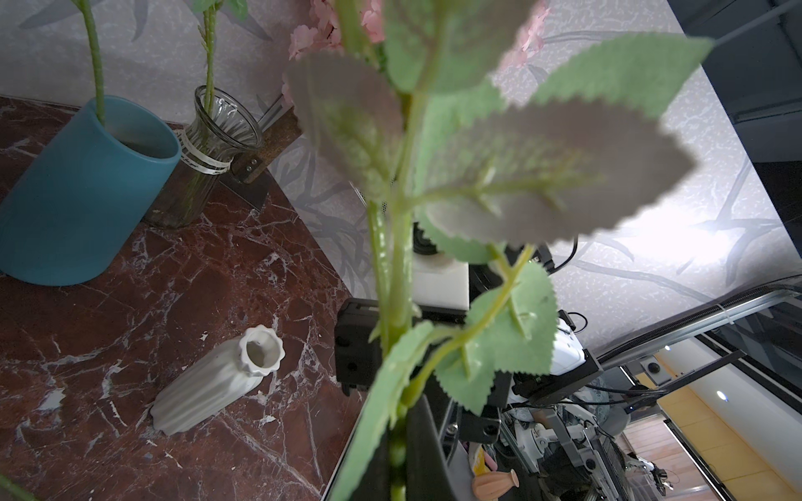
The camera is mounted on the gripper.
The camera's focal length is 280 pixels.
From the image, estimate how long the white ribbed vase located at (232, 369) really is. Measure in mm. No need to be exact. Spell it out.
one hundred eighty-three millimetres
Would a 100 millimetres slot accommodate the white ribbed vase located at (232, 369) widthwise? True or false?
true
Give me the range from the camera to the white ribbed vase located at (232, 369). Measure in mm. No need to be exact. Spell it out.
two hundred eighty-nine millimetres
